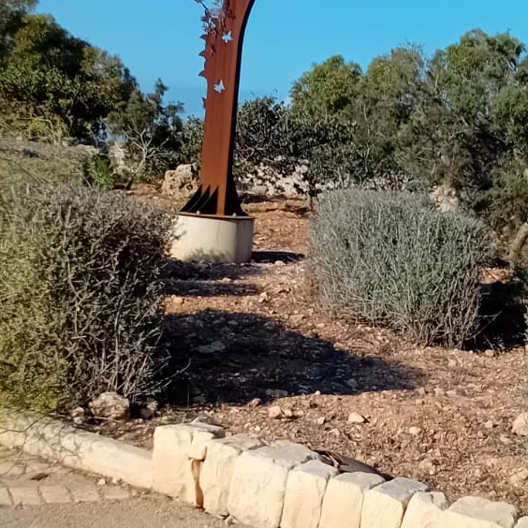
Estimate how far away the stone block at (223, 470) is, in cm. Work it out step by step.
Endpoints: (244, 434), (205, 511)
True size ≈ 38.3 cm
Apparent size = √((244 - 205)² + (511 - 434)²) = 86 px
Focal length ≈ 1030 px
Depth = focal length × true size / apparent size = 1030 × 38.3 / 86 = 458.7 cm
